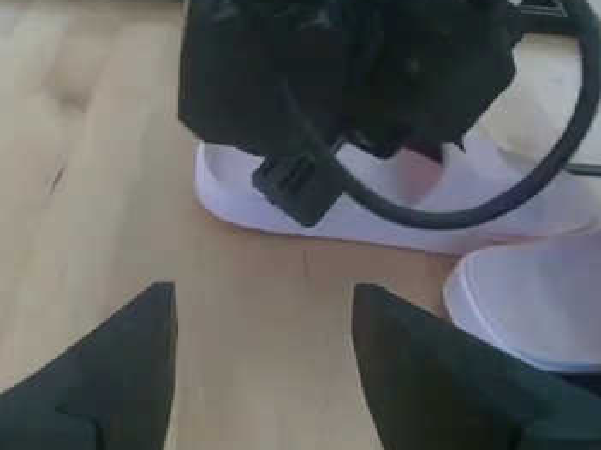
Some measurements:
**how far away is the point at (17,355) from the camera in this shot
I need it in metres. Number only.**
0.262

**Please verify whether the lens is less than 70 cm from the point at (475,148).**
Yep.

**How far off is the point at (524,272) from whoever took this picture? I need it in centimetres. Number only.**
33.3

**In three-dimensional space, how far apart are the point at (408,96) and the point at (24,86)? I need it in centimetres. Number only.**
32.0

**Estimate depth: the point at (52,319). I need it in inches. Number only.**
11.0

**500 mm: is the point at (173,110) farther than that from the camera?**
Nope.

